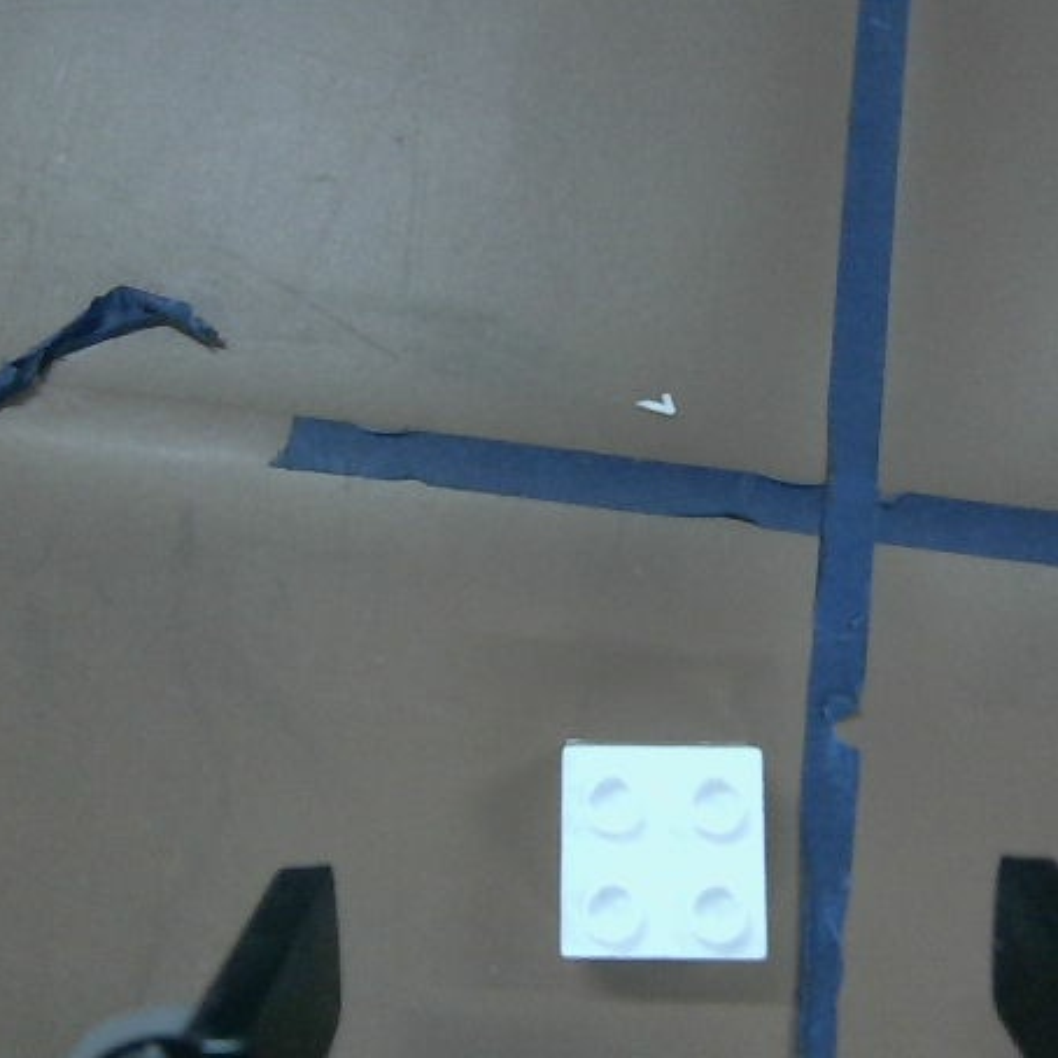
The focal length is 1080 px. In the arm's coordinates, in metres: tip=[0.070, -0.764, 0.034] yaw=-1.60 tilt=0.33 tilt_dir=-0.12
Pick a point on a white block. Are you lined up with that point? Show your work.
White block: at (660, 823)
Going straight down, the gripper lands at: (657, 884)
Offset right in the image ≈ 0.001 m
Offset up in the image ≈ 0.009 m
Image right, in the arm's axes = (cos(yaw), sin(yaw)) = (cos(-1.60), sin(-1.60)) = (-0.029, -1.000)
Image up, in the arm's axes = (-sin(yaw), cos(yaw)) = (1.000, -0.029)
Move = offset right × image right + offset up × image up = 0.001 × (-0.029, -1.000) + 0.009 × (1.000, -0.029) = (0.009, -0.001) m
Target = tip + move = (0.070, -0.764) + (0.009, -0.001) = (0.079, -0.765) m
Distance to move = √(0.009² + (-0.001)²) = 0.009 m
Lined up (within 0.02 m)? 0.009 < 0.02, so yes
